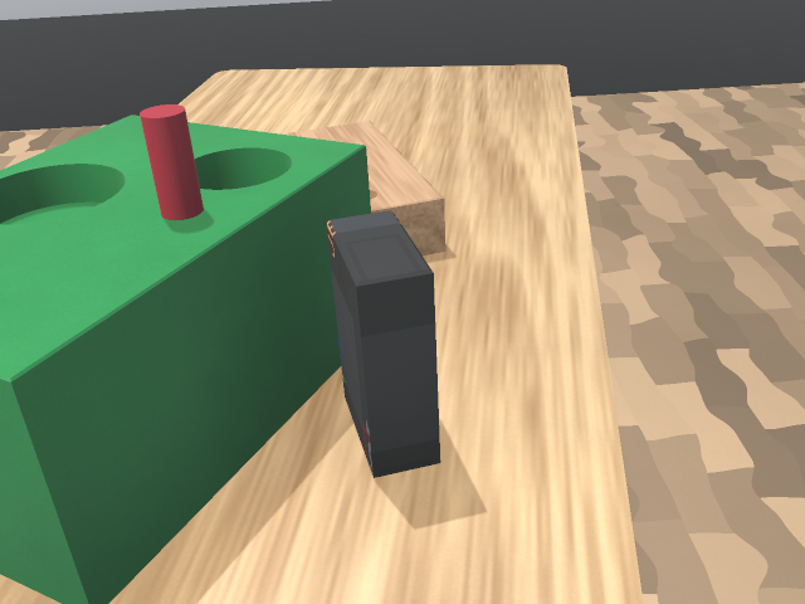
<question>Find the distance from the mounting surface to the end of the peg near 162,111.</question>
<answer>26 millimeters</answer>
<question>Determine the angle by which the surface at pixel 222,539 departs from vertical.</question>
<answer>90°</answer>
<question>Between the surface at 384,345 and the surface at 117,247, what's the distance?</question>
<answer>65 millimeters</answer>
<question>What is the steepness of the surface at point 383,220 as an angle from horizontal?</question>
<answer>0°</answer>
